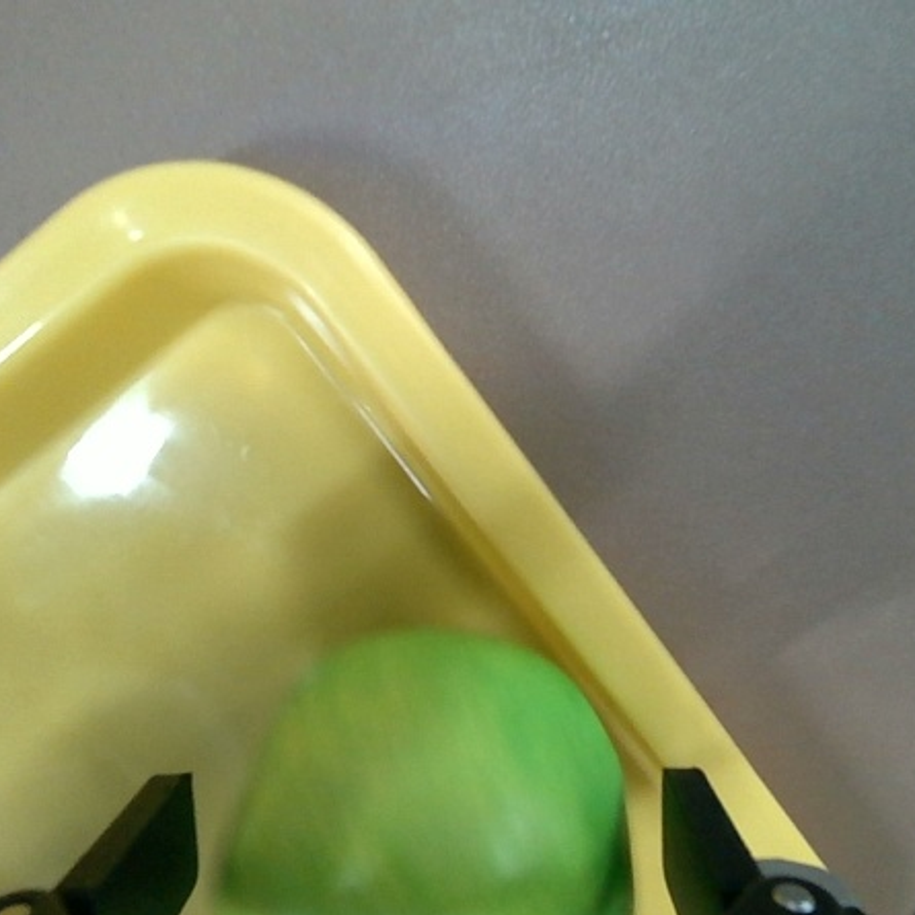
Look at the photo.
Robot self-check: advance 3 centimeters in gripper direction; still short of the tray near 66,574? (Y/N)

N

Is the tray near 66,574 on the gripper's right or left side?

left

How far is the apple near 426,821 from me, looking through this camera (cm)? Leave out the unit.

12.6

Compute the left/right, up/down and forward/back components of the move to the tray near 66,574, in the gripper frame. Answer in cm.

left by 8.0, then up by 4.1, then forward by 1.6

